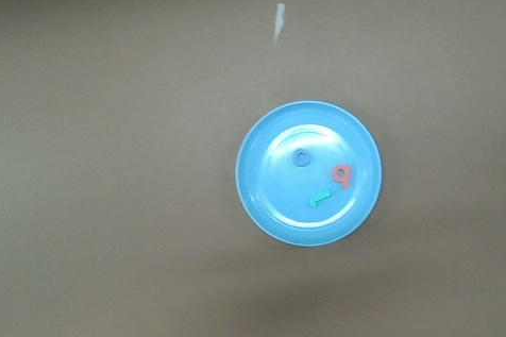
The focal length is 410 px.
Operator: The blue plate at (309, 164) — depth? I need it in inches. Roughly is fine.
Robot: Roughly 23 in.
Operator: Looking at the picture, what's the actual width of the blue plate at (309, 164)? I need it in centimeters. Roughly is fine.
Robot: 20 cm
